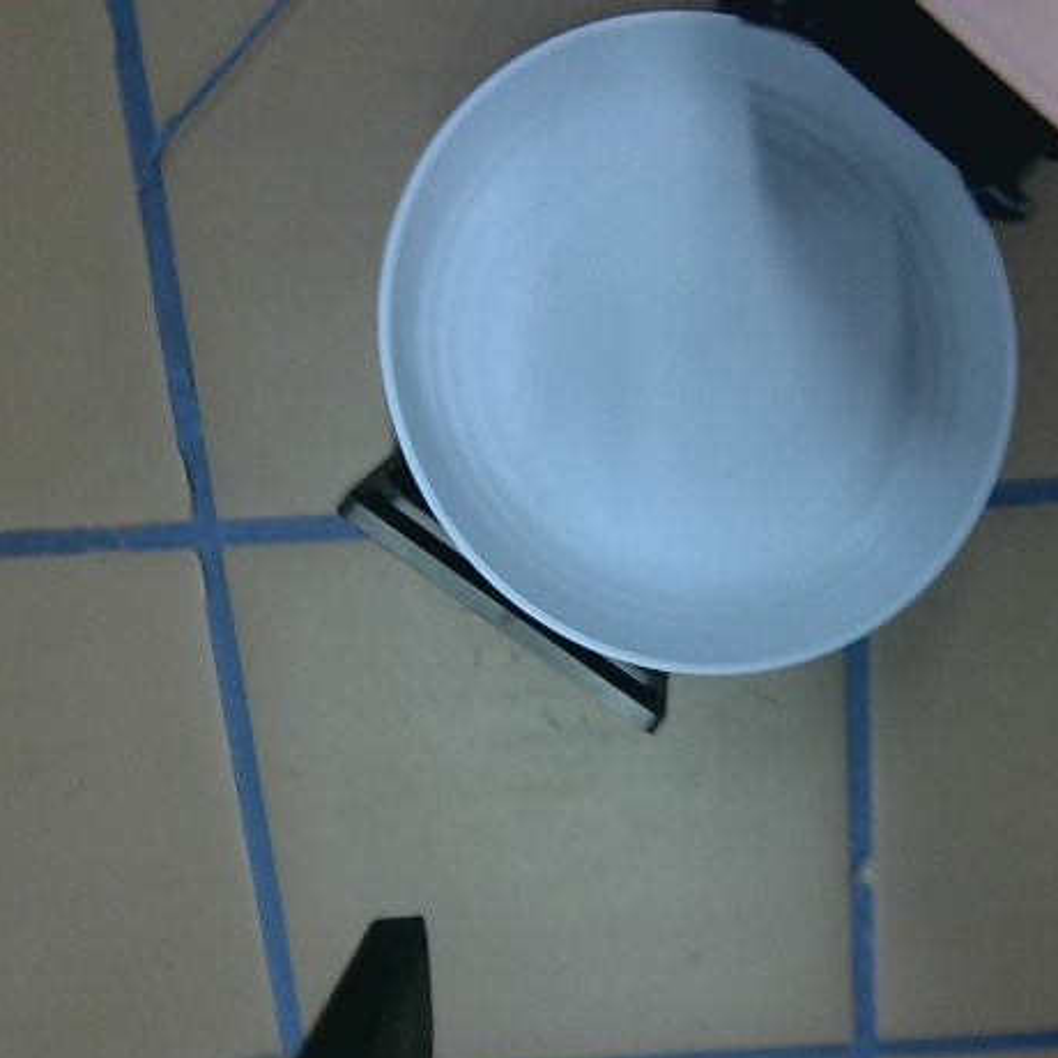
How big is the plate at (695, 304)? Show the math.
Physical size ~ 20.4 cm
Opposite edges: (442, 126), (940, 567)
Apparent size = sqrt((940 - 442)**2 + (567 - 126)**2) = 665 px
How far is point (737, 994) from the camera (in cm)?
45.3
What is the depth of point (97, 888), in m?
0.430
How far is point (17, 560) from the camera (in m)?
0.396
